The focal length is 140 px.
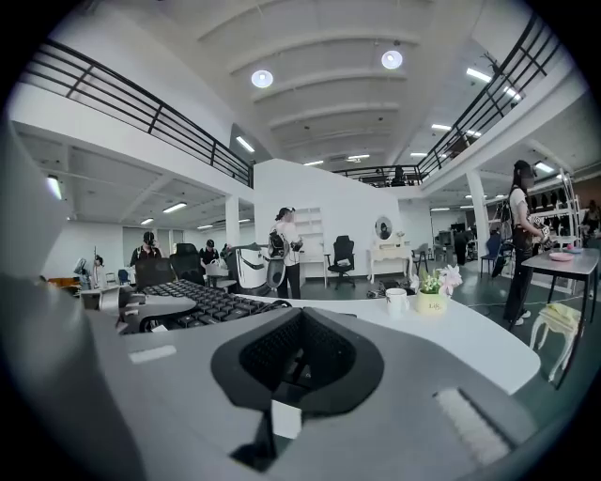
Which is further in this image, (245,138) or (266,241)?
(245,138)

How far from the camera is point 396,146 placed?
498.8cm

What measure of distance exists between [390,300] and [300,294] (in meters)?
1.923

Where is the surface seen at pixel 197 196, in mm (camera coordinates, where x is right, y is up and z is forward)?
(-2961, 1178, 3367)

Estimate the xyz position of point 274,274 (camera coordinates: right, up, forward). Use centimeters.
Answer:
(-45.5, -58.1, 221.4)

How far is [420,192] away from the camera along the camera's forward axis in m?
3.903

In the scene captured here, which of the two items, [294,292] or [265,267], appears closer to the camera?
[294,292]

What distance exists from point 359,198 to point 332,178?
84.1 centimetres

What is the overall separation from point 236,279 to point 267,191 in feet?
8.385

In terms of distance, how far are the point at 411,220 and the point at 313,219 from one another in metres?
3.963

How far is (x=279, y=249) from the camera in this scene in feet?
7.312

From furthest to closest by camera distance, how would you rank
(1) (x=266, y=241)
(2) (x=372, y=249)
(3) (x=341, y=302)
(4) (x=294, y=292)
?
1. (1) (x=266, y=241)
2. (2) (x=372, y=249)
3. (4) (x=294, y=292)
4. (3) (x=341, y=302)

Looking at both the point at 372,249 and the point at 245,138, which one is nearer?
the point at 372,249

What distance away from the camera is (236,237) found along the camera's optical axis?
10.464 feet

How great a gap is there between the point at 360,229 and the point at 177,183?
14.406ft

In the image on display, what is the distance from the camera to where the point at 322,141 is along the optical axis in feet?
19.400

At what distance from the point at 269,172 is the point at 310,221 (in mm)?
1927

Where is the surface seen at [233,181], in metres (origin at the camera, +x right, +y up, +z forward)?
(-1.726, 1.412, 3.174)

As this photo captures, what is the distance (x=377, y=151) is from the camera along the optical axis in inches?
249.77

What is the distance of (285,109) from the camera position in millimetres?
4252

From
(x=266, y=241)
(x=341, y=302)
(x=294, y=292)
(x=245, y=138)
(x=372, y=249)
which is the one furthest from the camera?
(x=245, y=138)

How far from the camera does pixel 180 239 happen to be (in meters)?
5.936

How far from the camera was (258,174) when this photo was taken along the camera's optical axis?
3.984 m
